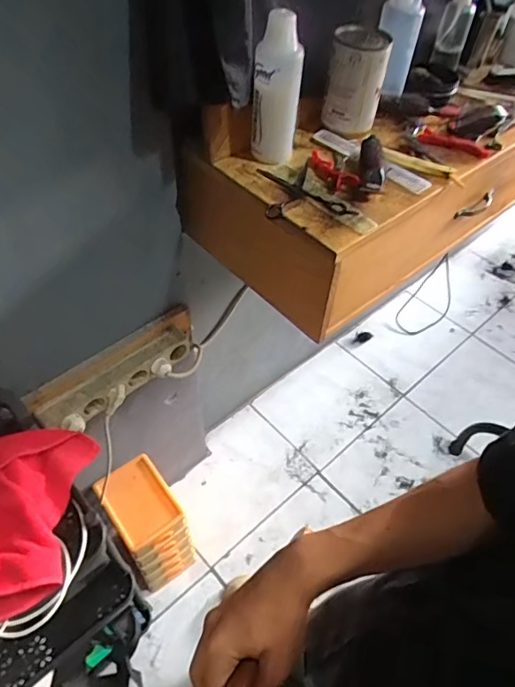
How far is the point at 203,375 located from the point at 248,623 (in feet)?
3.246

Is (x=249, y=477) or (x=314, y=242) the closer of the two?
(x=314, y=242)

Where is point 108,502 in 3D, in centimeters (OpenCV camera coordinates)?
(-30.9, 33.0, 104.2)

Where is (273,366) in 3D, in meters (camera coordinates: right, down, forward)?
(0.047, 0.064, 1.434)

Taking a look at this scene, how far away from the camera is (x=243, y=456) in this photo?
1437 mm

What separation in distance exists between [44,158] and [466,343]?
1454mm

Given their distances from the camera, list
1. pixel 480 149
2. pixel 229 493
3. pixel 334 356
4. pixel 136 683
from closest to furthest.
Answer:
pixel 480 149
pixel 136 683
pixel 229 493
pixel 334 356

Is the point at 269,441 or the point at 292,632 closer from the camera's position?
the point at 292,632

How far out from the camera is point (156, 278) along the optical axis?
0.857 metres

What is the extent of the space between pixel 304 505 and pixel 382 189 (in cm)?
90.9

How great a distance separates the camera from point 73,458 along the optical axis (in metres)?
0.728

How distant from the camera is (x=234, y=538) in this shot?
4.218 feet

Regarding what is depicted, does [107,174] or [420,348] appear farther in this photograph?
[420,348]

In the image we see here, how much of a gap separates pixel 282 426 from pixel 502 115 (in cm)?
95.8

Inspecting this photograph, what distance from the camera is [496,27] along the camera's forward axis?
3.068 ft

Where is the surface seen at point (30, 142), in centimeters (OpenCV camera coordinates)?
(-28.1, -25.0, 62.2)

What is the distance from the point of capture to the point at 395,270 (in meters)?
0.820

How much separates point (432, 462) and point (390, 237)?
0.913 meters

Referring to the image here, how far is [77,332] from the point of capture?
0.830 metres

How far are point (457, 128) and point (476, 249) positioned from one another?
1.224m

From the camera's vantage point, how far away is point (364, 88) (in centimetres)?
73.5

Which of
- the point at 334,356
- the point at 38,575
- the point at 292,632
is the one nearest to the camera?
the point at 292,632

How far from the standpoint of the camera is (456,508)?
39.0 cm
